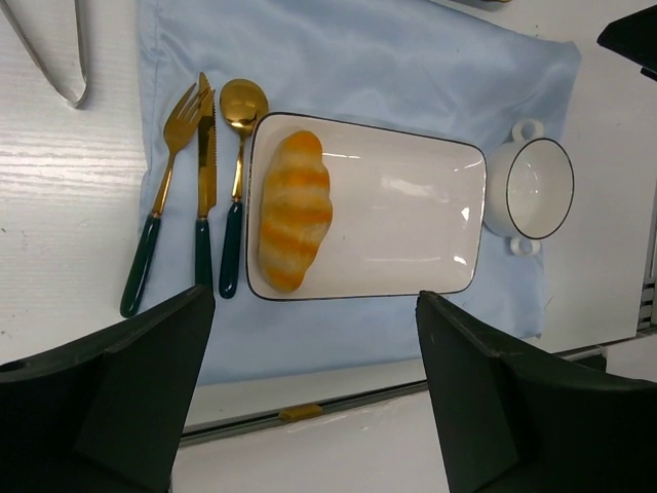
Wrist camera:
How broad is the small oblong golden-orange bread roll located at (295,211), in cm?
about 5.9 centimetres
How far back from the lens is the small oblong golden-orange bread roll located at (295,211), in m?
about 0.316 metres
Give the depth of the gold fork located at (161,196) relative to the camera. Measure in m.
about 0.310 metres
